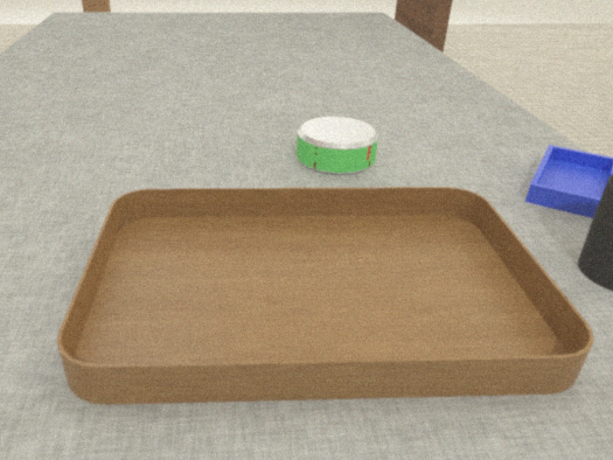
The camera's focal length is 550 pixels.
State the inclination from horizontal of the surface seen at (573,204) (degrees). 90 degrees
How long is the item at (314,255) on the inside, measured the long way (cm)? 30.8 cm
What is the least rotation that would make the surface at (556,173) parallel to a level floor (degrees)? 0 degrees
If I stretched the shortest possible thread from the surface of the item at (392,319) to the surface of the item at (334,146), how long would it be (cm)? 8.2 cm
